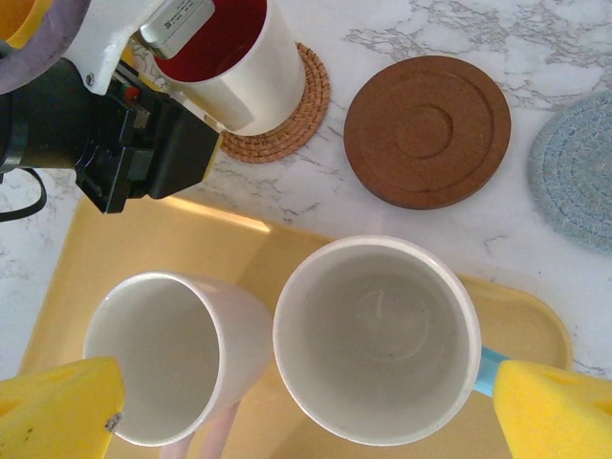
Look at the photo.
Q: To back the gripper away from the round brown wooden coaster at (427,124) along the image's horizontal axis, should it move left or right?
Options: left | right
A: left
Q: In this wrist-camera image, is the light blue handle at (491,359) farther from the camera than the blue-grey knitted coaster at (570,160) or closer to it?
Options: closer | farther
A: closer
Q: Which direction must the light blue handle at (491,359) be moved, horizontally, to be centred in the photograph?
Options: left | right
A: left
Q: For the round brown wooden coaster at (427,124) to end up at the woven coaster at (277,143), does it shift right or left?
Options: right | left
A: left
